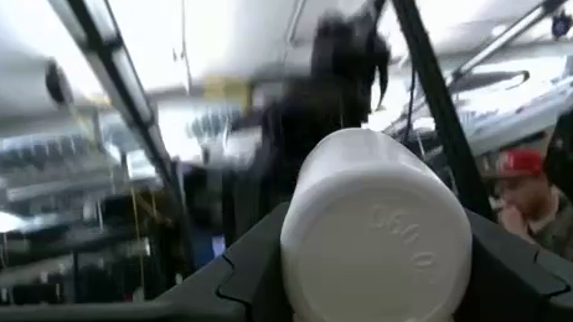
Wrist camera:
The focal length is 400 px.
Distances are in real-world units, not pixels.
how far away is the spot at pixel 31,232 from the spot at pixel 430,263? 6.40 m
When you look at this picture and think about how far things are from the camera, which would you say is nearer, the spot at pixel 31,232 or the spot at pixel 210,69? the spot at pixel 210,69
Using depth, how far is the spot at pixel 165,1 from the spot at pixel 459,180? 2.95 m
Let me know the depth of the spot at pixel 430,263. 0.09 m
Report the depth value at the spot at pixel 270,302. 0.07 m
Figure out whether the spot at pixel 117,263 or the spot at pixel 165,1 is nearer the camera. the spot at pixel 165,1
